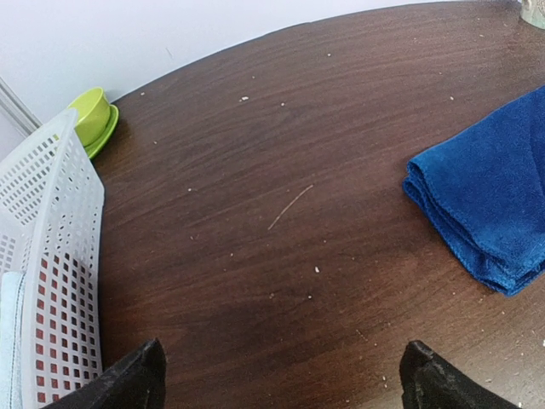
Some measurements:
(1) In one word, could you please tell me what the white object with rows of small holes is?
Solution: Basket
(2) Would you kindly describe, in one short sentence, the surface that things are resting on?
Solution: It is a dark brown wooden surface with some scratches and small specks.
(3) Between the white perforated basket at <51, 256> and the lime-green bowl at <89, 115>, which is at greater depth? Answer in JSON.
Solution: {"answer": "lime-green bowl"}
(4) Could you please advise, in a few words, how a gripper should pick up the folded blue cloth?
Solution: Pinch a folded edge gently.
